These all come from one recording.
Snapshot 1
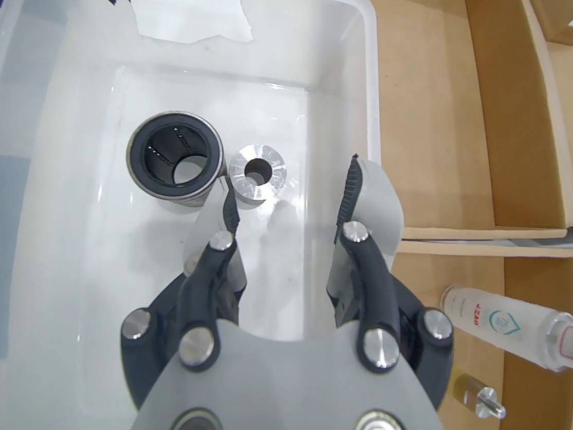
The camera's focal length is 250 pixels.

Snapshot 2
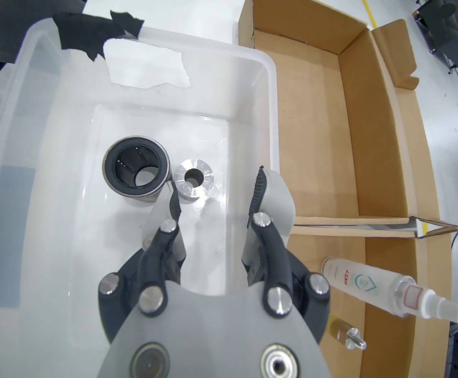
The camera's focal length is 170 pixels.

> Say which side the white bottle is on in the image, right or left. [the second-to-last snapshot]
right
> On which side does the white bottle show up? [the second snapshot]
right
